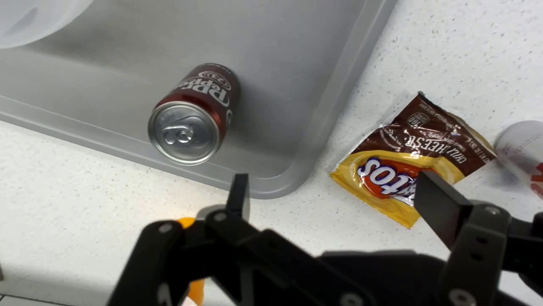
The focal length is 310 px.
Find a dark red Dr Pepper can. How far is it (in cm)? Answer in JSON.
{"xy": [193, 113], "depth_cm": 22.5}
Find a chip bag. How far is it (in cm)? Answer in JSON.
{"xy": [426, 141], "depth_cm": 31.4}
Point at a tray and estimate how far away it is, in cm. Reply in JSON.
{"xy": [85, 80], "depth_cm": 32.5}
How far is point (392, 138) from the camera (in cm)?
32.0
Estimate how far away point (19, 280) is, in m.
0.496
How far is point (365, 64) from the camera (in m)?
0.301
